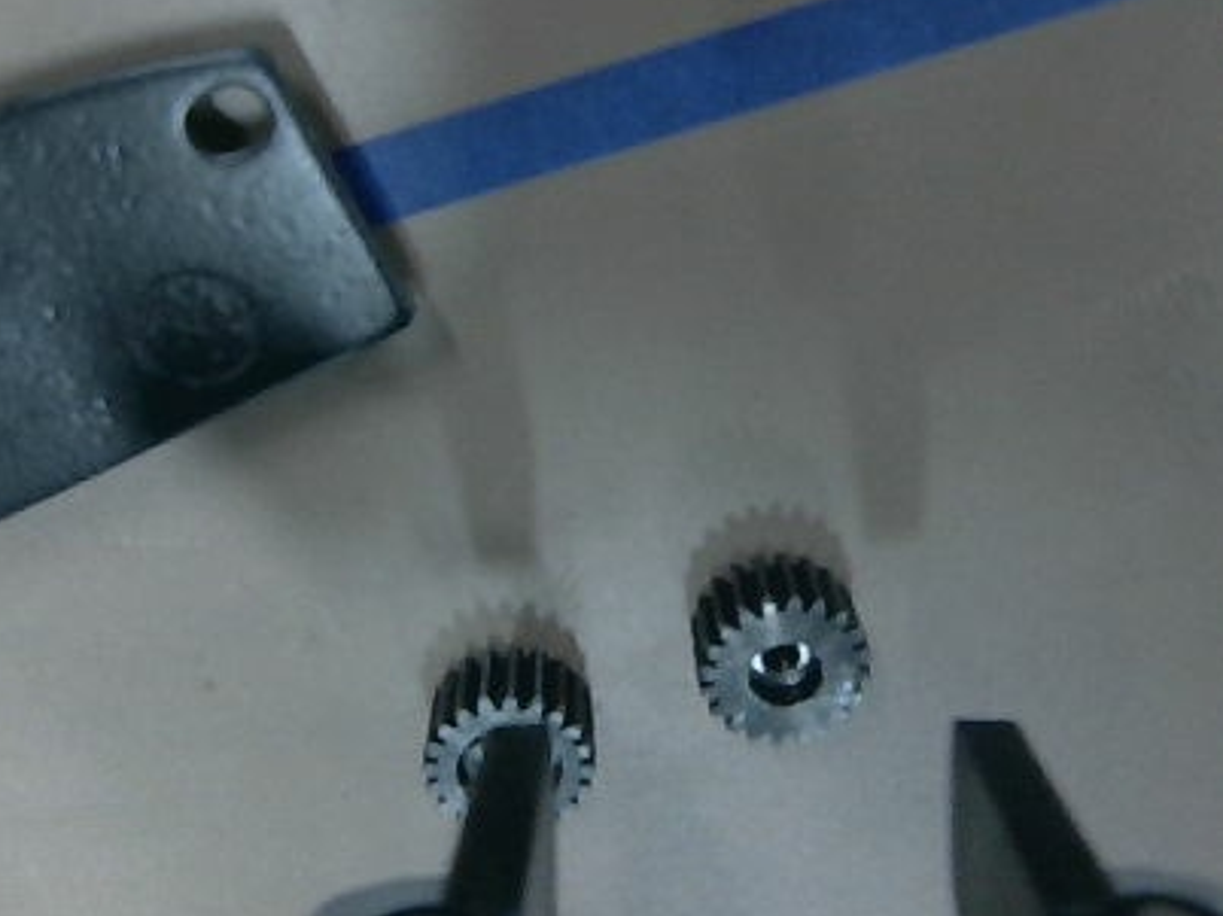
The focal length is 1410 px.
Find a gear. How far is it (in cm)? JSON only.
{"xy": [777, 634], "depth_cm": 17.8}
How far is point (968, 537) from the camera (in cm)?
18.3
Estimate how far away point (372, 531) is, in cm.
17.8
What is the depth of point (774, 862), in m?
0.199
